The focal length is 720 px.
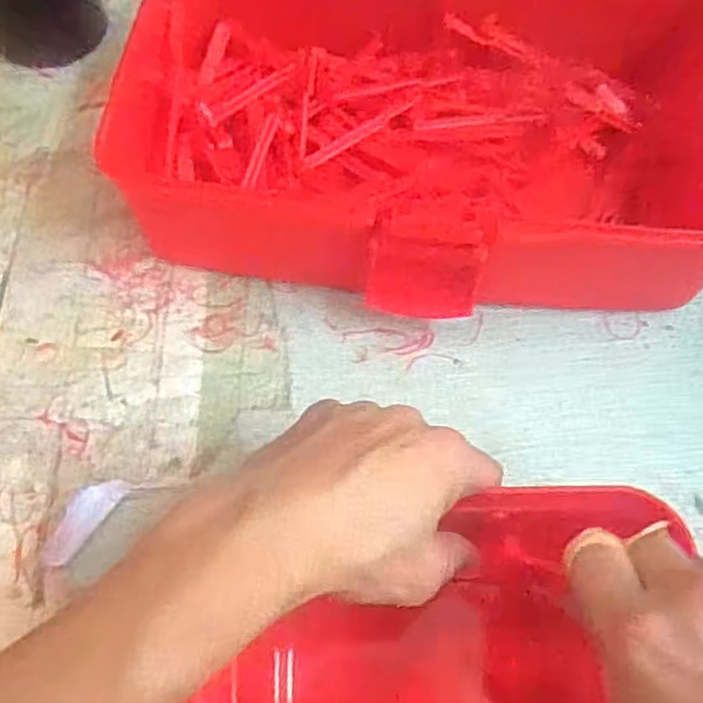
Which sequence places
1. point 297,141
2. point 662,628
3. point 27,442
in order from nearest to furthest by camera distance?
point 662,628 < point 27,442 < point 297,141

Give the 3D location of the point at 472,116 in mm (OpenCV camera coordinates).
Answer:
(79, -151, 472)

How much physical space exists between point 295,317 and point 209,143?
11.6 centimetres

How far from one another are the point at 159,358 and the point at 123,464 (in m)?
0.066

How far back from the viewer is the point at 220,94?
0.460m

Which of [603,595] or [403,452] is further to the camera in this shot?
[403,452]

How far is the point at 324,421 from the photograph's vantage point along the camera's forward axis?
0.984ft

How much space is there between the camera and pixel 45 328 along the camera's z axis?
42.1 cm

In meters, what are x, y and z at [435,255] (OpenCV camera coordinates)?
(0.043, -0.049, 0.374)

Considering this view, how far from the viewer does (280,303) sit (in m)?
0.433

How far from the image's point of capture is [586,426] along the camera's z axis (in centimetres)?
40.3

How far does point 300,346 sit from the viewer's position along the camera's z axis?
420mm

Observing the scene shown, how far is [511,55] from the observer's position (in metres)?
0.481

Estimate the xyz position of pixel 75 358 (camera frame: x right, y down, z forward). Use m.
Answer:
(-0.156, 0.004, 0.412)

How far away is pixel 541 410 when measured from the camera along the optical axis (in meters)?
0.406

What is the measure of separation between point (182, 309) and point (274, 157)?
0.106 meters

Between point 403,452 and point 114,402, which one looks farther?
point 114,402

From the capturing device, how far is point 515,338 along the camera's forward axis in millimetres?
426

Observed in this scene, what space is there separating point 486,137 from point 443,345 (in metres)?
0.148

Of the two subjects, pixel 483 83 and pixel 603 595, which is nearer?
pixel 603 595

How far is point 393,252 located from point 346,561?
0.177 meters

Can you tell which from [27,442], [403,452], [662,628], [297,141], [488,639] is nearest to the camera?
[662,628]

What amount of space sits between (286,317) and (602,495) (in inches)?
8.15
